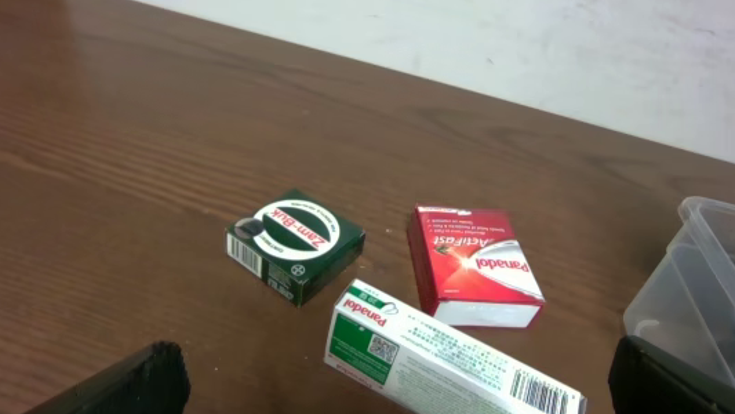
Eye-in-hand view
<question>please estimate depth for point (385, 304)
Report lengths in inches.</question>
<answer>8.8 in.</answer>
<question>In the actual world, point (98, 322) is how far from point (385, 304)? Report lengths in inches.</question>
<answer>6.2 in.</answer>
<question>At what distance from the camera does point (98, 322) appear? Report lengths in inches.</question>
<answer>9.8 in.</answer>
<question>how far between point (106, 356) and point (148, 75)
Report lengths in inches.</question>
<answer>13.1 in.</answer>
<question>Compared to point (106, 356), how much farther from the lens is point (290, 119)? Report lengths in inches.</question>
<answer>8.4 in.</answer>
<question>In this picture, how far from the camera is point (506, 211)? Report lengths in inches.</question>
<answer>15.4 in.</answer>
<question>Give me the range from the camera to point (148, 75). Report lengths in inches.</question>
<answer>18.6 in.</answer>
